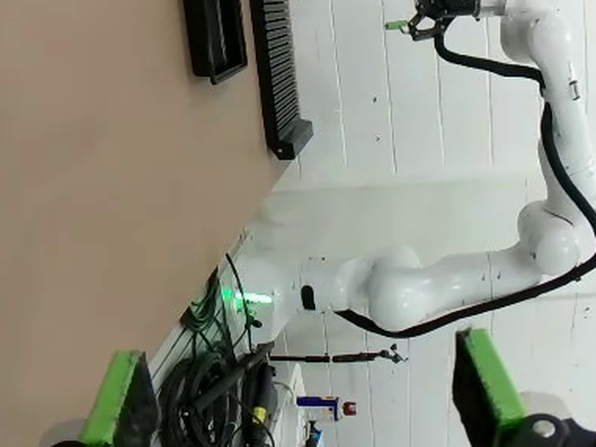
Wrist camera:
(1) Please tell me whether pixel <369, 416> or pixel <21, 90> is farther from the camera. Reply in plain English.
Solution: From the camera's viewpoint, the farther of pixel <369, 416> and pixel <21, 90> is pixel <369, 416>.
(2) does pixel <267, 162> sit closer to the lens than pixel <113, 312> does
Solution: No.
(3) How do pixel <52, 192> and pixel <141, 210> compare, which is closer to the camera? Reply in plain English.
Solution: Looking at pixel <52, 192> and pixel <141, 210>, the camera sits closer to pixel <52, 192>.
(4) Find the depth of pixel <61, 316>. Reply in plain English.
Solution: Pixel <61, 316> appears at a camera distance of 0.407 m.
